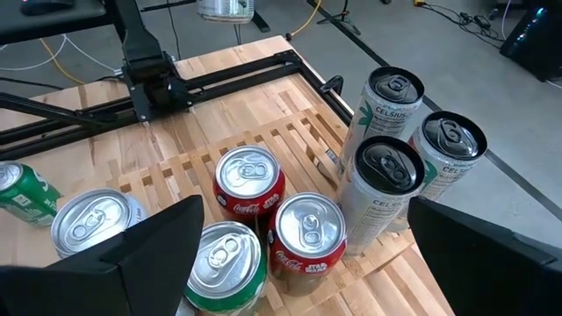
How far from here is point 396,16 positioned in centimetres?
281.4

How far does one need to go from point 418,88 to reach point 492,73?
105.31 inches

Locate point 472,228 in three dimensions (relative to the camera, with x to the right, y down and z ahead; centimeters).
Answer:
(5.1, 2.0, 7.8)

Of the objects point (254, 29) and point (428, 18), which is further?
point (428, 18)

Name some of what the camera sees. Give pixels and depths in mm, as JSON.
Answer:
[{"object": "red cans", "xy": [250, 183], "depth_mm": 239}]

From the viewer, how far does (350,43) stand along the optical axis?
2464 millimetres

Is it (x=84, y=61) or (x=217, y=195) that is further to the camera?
(x=84, y=61)

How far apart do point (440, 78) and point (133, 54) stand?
232.5cm

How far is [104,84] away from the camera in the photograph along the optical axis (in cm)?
71.8

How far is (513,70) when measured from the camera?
2.365 meters

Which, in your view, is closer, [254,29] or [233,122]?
[233,122]

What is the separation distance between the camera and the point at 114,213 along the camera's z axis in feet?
0.708

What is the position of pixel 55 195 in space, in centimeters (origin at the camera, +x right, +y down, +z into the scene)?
(-39.6, 6.5, 48.3)

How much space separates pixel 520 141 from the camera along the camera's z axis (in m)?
1.879

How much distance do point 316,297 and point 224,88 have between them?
1.859 feet

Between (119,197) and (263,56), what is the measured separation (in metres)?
0.680

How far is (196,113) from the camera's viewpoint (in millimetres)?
680

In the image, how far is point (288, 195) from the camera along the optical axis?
1.224 feet
